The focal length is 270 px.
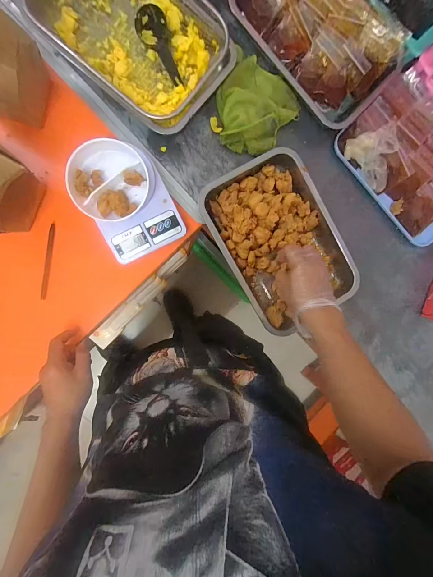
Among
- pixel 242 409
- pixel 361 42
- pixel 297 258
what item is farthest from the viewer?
pixel 361 42

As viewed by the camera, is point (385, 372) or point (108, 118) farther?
point (385, 372)

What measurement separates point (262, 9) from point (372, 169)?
1.159 feet

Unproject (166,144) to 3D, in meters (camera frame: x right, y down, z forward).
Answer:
(-0.094, -0.273, 0.516)

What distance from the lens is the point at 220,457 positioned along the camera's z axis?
217 mm

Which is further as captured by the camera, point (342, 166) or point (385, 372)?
point (385, 372)

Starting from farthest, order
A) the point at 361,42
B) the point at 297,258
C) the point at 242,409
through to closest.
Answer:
the point at 361,42, the point at 297,258, the point at 242,409

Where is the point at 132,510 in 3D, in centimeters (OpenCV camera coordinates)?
(-6.0, 15.9, 19.6)

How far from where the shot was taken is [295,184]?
0.531 metres

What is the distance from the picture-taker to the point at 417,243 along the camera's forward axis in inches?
22.70

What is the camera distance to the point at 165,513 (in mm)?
185

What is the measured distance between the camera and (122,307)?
0.894 metres

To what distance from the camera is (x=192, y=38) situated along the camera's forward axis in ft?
1.582

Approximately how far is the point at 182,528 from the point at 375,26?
2.562 ft

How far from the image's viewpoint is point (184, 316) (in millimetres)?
1356

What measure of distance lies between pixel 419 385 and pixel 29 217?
0.871m

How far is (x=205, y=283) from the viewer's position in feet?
4.313

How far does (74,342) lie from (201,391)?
0.294 meters

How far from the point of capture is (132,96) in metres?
0.471

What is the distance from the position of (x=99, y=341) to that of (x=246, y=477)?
996mm

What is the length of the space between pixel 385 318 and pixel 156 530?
59.3cm

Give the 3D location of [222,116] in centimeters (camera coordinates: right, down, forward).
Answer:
(1.1, -31.8, 50.5)

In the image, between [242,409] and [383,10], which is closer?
[242,409]
